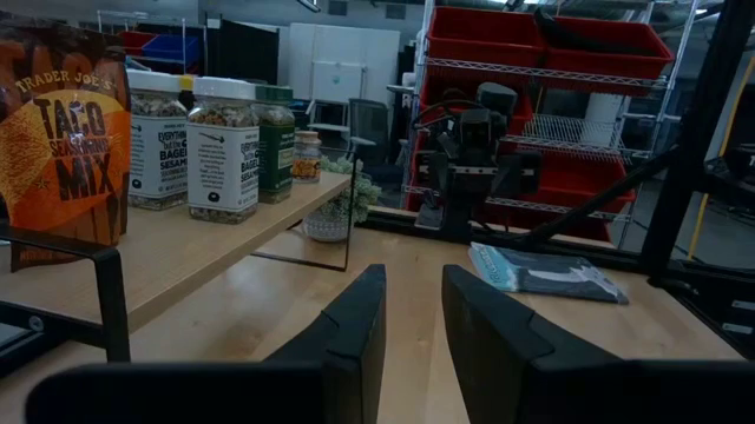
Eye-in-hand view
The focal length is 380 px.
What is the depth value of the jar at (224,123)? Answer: Relative to the camera, the jar at (224,123) sits at a depth of 271 mm.
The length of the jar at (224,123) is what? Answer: Taking its longest dimension, the jar at (224,123) measures about 104 mm.
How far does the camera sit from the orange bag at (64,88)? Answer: In camera coordinates, the orange bag at (64,88) has a depth of 194 mm.
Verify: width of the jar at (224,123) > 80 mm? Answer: no
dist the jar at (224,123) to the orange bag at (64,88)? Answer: The jar at (224,123) and the orange bag at (64,88) sit about 93 mm from each other.
